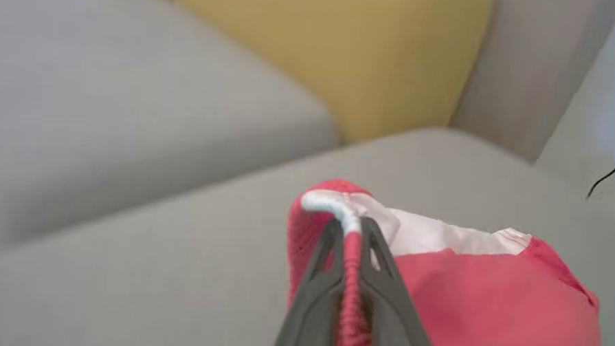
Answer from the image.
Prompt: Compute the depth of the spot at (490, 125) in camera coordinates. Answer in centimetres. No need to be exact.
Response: 81 cm

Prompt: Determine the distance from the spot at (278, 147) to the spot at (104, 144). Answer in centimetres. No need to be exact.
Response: 26 cm

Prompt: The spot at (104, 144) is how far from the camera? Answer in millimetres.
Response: 498 mm

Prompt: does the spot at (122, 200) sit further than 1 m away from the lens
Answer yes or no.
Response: no

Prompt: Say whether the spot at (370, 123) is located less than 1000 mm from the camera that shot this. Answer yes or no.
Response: yes

